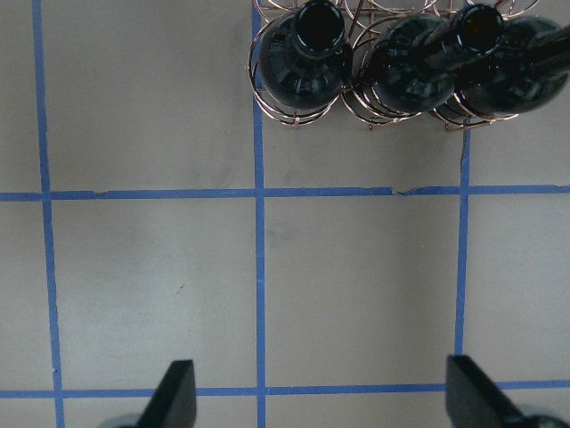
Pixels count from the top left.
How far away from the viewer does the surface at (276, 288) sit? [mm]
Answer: Depth: 484mm.
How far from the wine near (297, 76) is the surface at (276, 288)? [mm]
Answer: Looks like 272mm.
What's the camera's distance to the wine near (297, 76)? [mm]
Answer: 286mm.
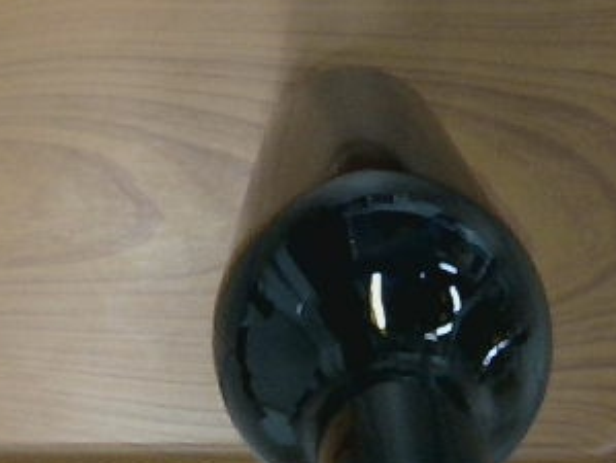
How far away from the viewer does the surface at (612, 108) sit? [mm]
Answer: Depth: 369mm.
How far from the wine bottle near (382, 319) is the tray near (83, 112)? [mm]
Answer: Looks like 228mm.
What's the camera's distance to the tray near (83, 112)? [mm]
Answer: 377mm.
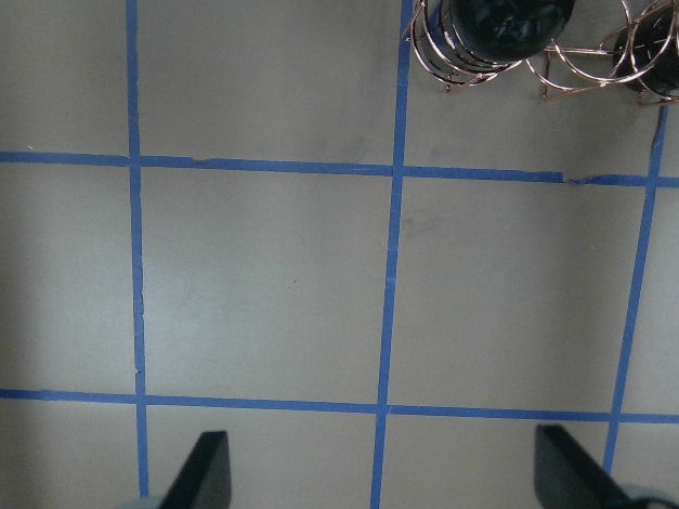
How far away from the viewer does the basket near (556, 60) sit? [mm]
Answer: Depth: 440mm.
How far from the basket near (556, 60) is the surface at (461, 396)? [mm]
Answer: Looks like 330mm.
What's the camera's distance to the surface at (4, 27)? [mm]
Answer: 444mm.
